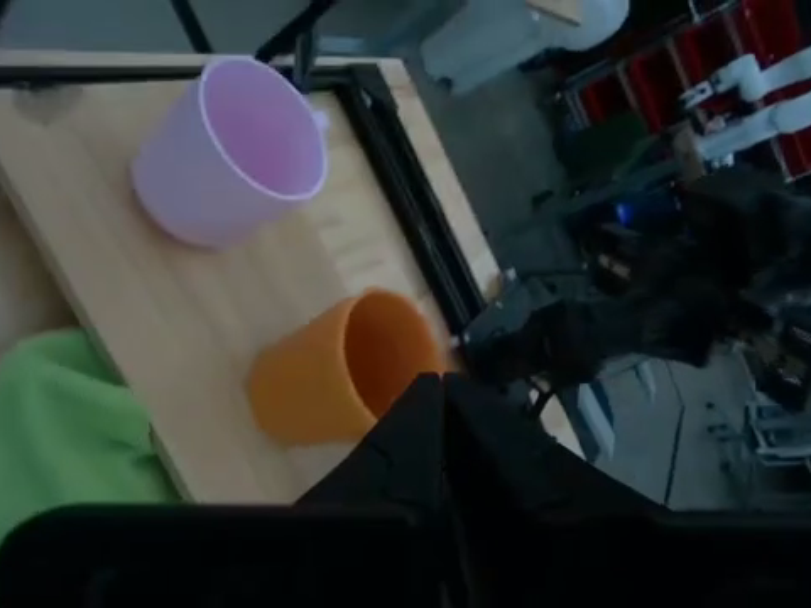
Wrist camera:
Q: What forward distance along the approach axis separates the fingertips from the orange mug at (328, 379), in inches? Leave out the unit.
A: 6.5
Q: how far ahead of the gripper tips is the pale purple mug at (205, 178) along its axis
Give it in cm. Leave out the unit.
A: 19.6
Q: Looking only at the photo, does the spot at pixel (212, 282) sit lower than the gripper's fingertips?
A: no
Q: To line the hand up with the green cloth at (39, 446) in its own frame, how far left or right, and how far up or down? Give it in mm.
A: left 178 and down 94
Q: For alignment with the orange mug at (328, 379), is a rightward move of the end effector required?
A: no
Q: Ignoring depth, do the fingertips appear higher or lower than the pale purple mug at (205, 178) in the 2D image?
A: lower
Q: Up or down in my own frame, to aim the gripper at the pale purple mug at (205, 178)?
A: up
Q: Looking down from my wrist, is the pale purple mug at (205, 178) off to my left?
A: yes
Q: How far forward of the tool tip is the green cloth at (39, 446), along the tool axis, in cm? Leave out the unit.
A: 12.2
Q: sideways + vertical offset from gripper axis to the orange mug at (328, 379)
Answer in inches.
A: left 1.8 and down 3.1
